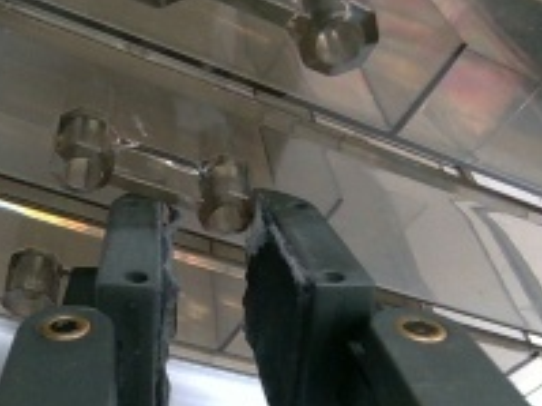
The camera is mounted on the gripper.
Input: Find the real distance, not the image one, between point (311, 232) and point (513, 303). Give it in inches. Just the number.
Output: 2.4
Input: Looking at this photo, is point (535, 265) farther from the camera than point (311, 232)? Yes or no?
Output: Yes
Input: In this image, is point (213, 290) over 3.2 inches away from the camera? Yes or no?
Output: Yes
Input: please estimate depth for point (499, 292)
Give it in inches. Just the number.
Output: 4.8
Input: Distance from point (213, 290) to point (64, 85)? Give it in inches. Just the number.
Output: 1.8
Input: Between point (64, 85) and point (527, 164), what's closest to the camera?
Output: point (64, 85)
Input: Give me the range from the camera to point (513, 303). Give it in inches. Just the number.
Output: 5.0
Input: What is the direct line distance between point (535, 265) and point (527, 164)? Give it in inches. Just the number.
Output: 0.9
